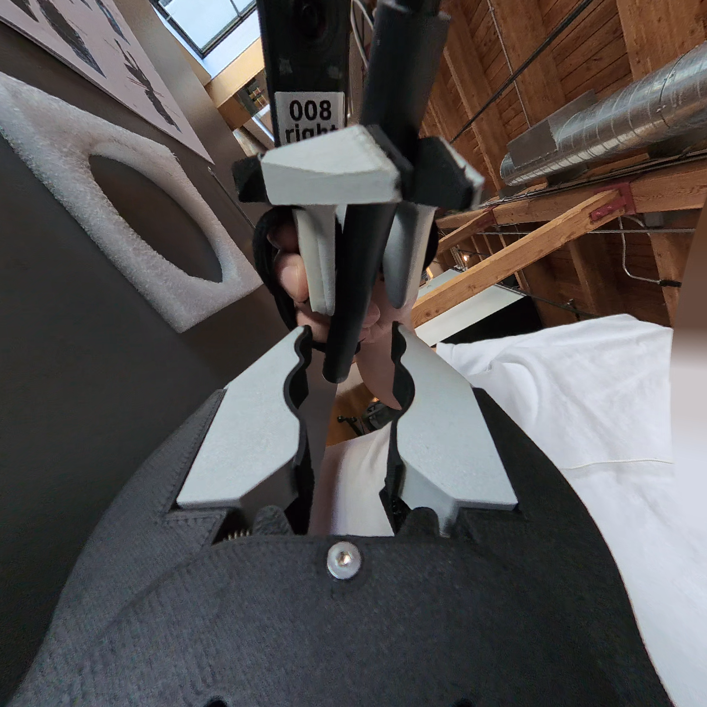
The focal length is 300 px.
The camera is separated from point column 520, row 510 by 61 mm.
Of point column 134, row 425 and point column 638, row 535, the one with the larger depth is point column 638, row 535.
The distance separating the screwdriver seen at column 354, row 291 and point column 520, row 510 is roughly 82 mm.
